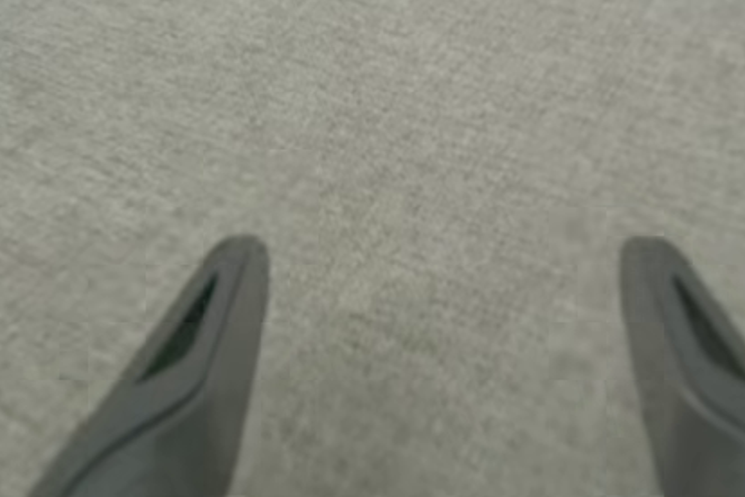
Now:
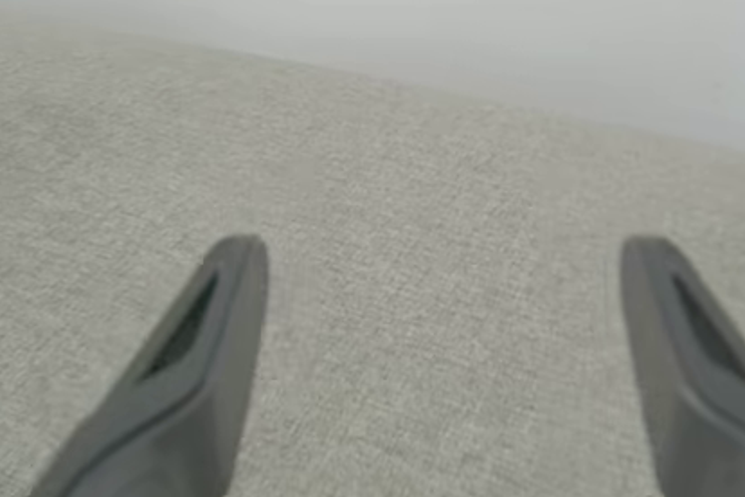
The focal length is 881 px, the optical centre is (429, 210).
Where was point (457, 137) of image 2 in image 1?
out of view
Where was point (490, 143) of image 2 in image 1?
out of view
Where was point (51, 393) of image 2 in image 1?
out of view
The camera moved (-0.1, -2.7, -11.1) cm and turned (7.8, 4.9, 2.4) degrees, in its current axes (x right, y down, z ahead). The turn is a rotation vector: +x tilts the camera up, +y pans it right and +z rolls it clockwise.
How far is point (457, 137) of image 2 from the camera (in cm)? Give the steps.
Same point in image 1: out of view, so can't triangulate
Depth by eye ≈ 36.4 cm
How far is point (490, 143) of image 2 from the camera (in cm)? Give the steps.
Same point in image 1: out of view, so can't triangulate
Depth by eye ≈ 35.9 cm
